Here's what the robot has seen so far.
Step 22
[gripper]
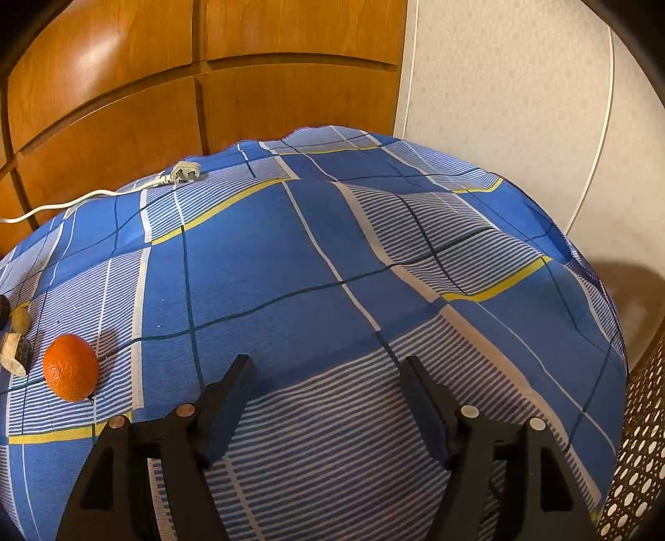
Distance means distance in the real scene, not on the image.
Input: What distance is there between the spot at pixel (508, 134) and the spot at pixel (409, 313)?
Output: ~0.378 m
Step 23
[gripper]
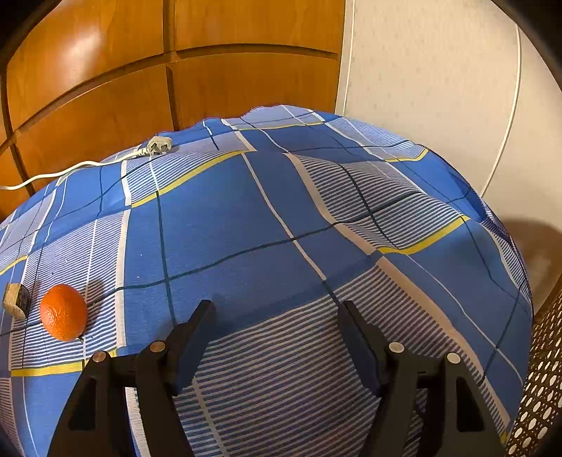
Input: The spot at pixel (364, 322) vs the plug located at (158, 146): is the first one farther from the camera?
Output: Nope
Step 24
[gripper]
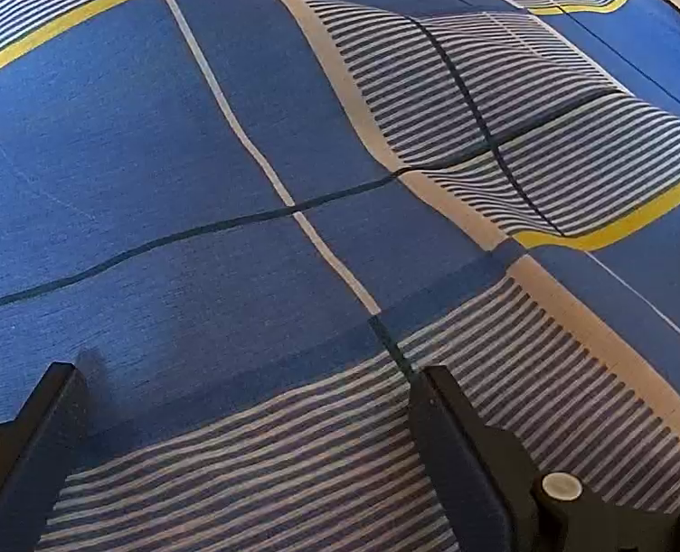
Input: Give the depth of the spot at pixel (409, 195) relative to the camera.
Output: ~0.169 m
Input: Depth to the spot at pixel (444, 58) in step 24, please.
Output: ~0.185 m
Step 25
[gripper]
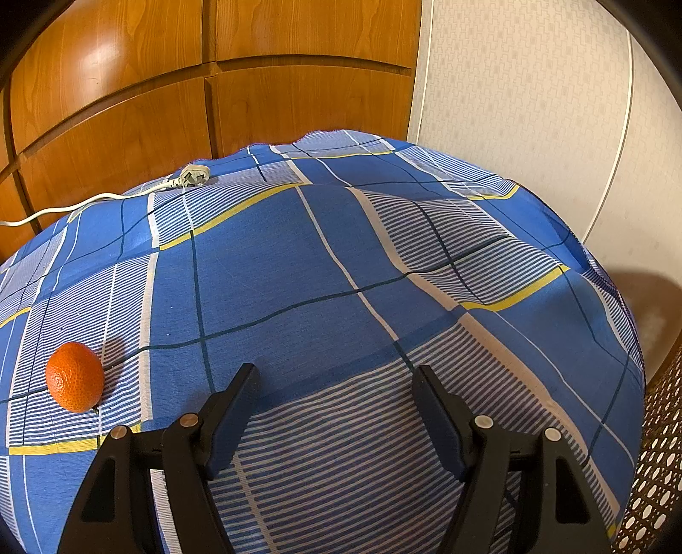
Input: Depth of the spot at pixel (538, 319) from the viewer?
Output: ~0.145 m
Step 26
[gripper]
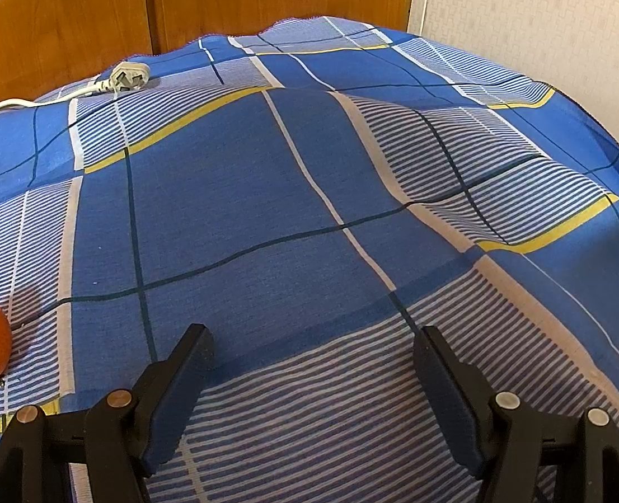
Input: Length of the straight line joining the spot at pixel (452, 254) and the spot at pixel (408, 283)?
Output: ~0.027 m
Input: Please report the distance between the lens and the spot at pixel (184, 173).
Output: ~0.181 m
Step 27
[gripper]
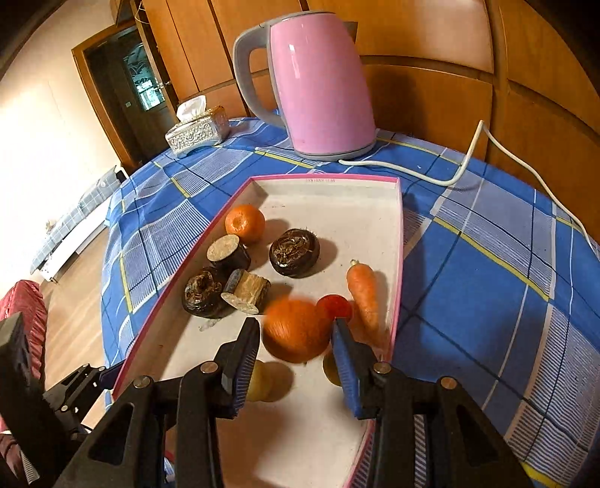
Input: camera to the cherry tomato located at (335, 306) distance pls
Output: ~0.149 m
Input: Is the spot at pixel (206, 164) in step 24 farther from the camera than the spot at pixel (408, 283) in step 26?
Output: Yep
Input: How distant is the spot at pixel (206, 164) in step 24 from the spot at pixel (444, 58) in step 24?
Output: ~0.093 m
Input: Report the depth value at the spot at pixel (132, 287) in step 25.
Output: ~0.153 m
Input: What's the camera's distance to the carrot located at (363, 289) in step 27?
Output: ~0.158 m
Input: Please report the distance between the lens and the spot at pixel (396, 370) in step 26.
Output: ~0.115 m
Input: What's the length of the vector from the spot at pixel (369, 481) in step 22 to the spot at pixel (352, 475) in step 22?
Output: ~0.008 m
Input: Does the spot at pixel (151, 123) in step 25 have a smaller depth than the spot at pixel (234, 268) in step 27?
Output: Nope
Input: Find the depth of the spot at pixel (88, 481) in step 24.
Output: ~0.101 m
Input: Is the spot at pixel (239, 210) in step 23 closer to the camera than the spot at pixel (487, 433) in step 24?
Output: Nope
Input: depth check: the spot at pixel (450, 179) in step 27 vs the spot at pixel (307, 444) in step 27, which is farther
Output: The spot at pixel (450, 179) in step 27
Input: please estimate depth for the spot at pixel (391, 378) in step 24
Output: ~0.129 m
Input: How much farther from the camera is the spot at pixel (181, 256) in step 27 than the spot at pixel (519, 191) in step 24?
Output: 0.080 m
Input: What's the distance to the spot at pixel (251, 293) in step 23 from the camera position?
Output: ~0.128 m
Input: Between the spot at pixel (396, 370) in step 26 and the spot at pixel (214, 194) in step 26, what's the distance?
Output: ~0.122 m
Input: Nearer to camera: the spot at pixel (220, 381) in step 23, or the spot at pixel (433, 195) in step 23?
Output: The spot at pixel (220, 381) in step 23
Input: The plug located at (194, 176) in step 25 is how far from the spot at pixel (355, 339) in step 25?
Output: ~0.264 m
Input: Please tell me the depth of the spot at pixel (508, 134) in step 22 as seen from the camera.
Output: ~0.272 m
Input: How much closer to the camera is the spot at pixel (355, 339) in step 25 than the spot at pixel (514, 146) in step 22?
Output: 0.139 m
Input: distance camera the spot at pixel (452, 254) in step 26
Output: ~0.146 m
